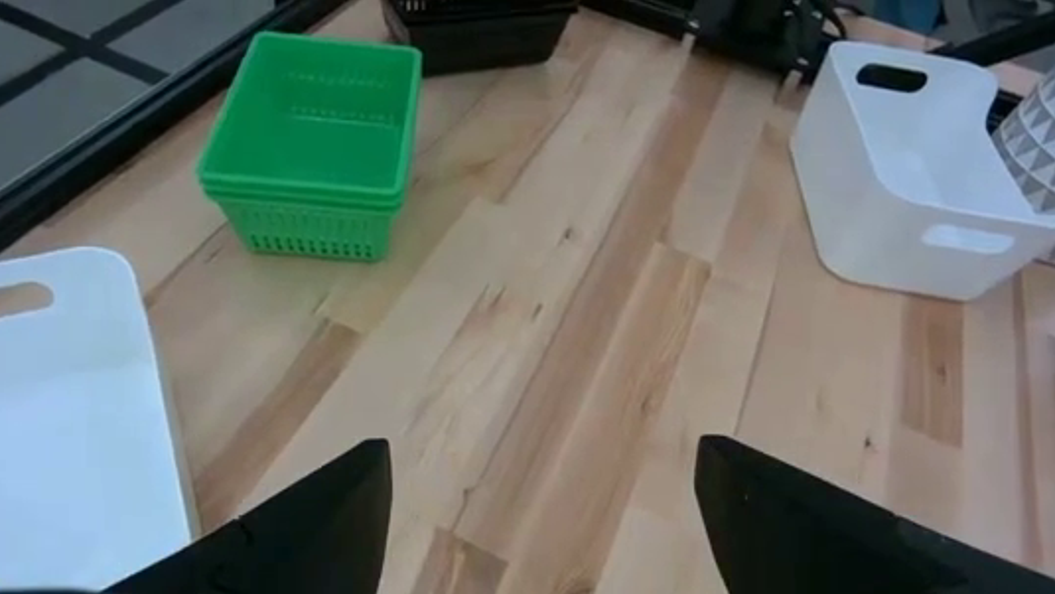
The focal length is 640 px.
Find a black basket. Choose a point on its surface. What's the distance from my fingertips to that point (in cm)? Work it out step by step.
Where the fingertips would meet: at (544, 468), depth ≈ 11.0 cm
Black basket: at (476, 32), depth ≈ 53.1 cm
Forward = object depth − fingertip depth = 53.1 − 11.0 = 42.1 cm
Right of the fingertips ≈ -1.7 cm
Down from the fingertips ≈ -29.0 cm
Total distance = √(forward² + right² + down²) = √(42.1² + (-1.7)² + (-29.0)²) = 51.1 cm
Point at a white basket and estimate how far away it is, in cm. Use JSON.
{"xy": [927, 227], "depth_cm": 41.2}
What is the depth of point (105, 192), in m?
0.431
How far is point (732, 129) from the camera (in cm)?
56.3
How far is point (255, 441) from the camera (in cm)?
33.9
